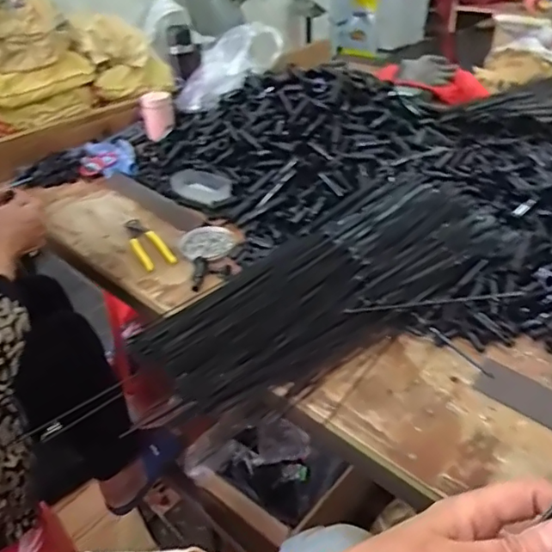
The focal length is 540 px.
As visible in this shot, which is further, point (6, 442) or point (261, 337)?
point (6, 442)

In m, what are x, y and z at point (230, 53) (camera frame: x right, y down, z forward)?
(-0.105, -0.516, 1.262)

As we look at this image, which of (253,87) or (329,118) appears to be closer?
(329,118)

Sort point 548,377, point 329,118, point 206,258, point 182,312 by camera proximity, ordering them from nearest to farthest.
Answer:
point 548,377, point 182,312, point 206,258, point 329,118

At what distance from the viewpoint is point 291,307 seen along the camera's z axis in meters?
0.701

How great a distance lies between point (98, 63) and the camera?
2.152 m

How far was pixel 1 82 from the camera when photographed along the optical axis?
1.998m

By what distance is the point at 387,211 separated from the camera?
83.5 cm

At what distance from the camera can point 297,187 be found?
0.976 metres

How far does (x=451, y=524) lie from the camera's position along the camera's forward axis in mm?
276

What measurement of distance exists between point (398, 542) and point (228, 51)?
1.203 metres

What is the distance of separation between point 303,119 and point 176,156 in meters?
0.282

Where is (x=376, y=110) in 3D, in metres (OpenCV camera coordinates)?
(0.193, -0.320, 1.050)

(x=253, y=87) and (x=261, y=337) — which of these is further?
(x=253, y=87)

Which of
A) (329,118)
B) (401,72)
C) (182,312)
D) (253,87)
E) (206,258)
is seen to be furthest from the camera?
(401,72)

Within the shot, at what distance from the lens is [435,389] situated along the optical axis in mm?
630

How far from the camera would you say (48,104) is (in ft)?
7.019

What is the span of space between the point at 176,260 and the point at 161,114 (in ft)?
1.686

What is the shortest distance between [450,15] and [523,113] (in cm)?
149.1

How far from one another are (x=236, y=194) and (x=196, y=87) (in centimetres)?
41.0

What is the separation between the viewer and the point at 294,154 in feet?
3.317

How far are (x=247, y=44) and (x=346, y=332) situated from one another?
2.719 feet

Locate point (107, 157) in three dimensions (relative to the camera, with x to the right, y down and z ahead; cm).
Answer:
(-36.3, -25.4, 117.0)
